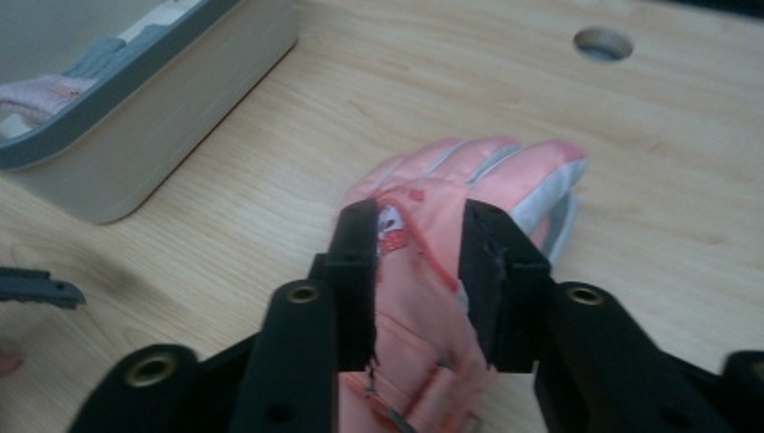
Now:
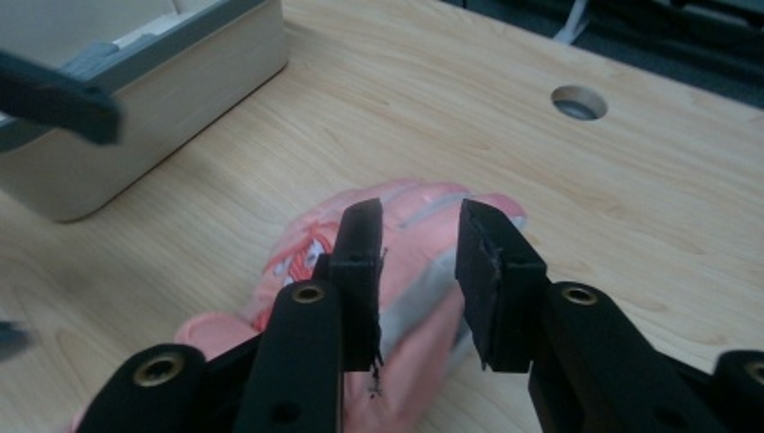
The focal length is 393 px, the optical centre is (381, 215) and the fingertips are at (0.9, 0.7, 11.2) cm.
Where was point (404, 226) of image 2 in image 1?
[472, 181]
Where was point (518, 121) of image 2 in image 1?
[543, 71]
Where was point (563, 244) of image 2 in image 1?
[609, 188]
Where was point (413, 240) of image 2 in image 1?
[485, 194]
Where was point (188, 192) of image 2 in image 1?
[223, 180]
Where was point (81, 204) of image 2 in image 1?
[120, 205]
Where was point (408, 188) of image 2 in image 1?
[461, 145]
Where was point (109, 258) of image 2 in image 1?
[158, 254]
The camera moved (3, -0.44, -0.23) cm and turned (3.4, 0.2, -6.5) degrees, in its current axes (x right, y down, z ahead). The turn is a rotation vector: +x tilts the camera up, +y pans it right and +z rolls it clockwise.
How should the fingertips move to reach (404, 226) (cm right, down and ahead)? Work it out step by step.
In image 1: (472, 181)
Lens distortion: small
With the camera's turn undone = (472, 181) rotated by (-3.4, -0.2, 6.5) degrees = (472, 215)
Disparity in x = 472 - 404 = 68 px
Pixels from centre = 472 - 381 = 91 px
Depth = (focal length * move right - pixels from centre * move ahead) / disparity = (393 * 3 - 91 * (-0.23)) / 68 = (1179 - (-20.93)) / 68 = 1199.93 / 68 = 17.6 cm
Right of the camera = (x - centre x) * depth / focal length = (404 - 381) * 17.6 / 393 = 1.0 cm
Down from the camera = (y - centre y) * depth / focal length = (226 - 215) * 17.6 / 393 = 0.5 cm
From the fingertips = (right, down, depth) - fingertips = (1.0, 0.5, 17.6) - (0.9, 0.7, 11.2) = (0.1, -0.2, 6.4) cm
Between the fingers? no
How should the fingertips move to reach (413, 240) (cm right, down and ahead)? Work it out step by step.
In image 1: (485, 194)
Lens distortion: small
With the camera's turn undone = (485, 194) rotated by (-3.4, -0.2, 6.5) degrees = (484, 229)
Disparity in x = 484 - 413 = 71 px
Pixels from centre = 484 - 381 = 103 px
Depth = (focal length * move right - pixels from centre * move ahead) / disparity = (393 * 3 - 103 * (-0.23)) / 71 = (1179 - (-23.69)) / 71 = 1202.69 / 71 = 16.9 cm
Right of the camera = (x - centre x) * depth / focal length = (413 - 381) * 16.9 / 393 = 1.4 cm
Down from the camera = (y - centre y) * depth / focal length = (240 - 215) * 16.9 / 393 = 1.1 cm
From the fingertips = (right, down, depth) - fingertips = (1.4, 1.1, 16.9) - (0.9, 0.7, 11.2) = (0.5, 0.4, 5.7) cm
Between the fingers? no
